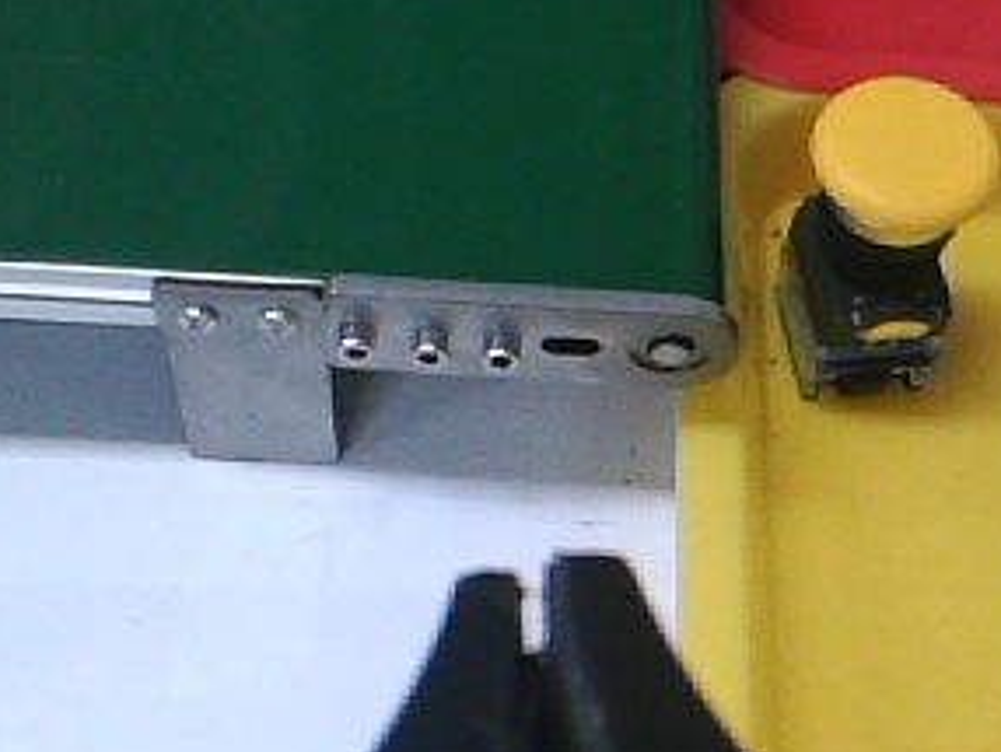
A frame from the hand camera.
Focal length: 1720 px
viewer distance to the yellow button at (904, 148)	34.6 centimetres.
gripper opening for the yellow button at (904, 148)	3.6 centimetres.
